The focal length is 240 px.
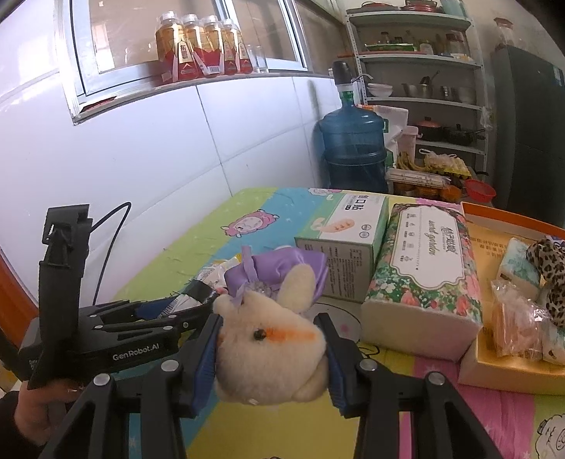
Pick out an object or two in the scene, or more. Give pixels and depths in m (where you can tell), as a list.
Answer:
- green tissue box (341, 239): 0.176 m
- floral tissue pack (424, 273): 0.135 m
- cream plush rabbit (269, 355): 0.076 m
- leopard-print plush (558, 272)
- orange tray (478, 359)

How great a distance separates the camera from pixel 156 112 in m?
0.34

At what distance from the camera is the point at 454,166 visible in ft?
3.46

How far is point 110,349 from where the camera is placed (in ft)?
0.33

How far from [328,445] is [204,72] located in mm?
599

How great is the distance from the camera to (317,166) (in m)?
0.93

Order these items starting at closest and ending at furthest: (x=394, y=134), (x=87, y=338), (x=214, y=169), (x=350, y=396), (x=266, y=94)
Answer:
(x=350, y=396)
(x=87, y=338)
(x=214, y=169)
(x=266, y=94)
(x=394, y=134)

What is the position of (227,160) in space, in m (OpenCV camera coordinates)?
(-0.122, -0.158, 0.516)

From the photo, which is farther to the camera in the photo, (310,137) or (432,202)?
(310,137)

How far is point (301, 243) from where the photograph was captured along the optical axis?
7.64 inches

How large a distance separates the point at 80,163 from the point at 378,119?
92.0cm

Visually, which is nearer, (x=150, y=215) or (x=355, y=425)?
(x=355, y=425)

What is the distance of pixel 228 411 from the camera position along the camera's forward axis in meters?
0.13

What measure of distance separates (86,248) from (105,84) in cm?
41.4

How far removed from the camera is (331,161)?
942 mm

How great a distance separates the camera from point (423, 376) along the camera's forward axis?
4.89 inches

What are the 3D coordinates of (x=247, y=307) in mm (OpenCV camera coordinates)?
(-15, 33, 96)

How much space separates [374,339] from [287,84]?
0.80 meters
